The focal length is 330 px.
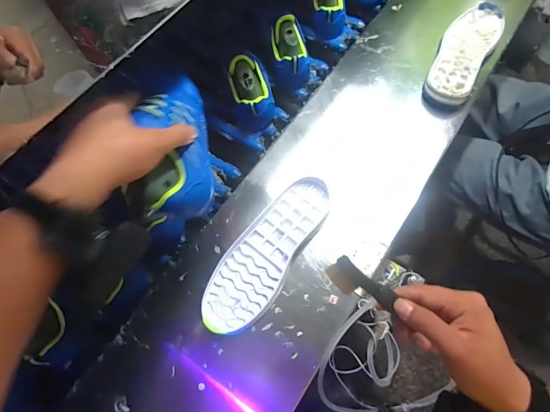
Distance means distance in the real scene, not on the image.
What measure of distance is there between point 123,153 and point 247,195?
237mm

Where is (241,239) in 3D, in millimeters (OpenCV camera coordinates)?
(-46, 47, 481)

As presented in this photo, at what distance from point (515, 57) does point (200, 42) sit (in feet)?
2.49

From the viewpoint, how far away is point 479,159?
62.8 cm

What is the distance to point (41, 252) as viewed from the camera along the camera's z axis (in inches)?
9.83

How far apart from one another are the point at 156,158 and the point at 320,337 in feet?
0.94

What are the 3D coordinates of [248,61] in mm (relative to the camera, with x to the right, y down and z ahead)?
(-41, -237, 556)

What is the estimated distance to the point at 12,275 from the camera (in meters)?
0.24

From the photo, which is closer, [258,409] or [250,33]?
[258,409]

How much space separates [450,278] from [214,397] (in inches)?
33.19

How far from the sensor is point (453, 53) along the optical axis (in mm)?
558

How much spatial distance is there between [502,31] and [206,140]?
0.56 m

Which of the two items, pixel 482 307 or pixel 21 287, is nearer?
pixel 21 287

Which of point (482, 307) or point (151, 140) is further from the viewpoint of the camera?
point (151, 140)

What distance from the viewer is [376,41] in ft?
2.00

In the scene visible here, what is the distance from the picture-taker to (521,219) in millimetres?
590

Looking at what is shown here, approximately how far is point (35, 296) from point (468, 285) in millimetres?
1051

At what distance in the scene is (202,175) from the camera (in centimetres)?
37.8

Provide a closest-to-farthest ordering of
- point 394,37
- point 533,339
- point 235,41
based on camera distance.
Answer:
1. point 394,37
2. point 235,41
3. point 533,339

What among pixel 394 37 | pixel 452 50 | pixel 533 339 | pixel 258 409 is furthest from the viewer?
pixel 533 339

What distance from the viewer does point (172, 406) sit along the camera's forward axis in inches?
16.40

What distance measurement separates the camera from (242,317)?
0.44m

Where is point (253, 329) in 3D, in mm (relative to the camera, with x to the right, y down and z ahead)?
(-26, 159, 438)
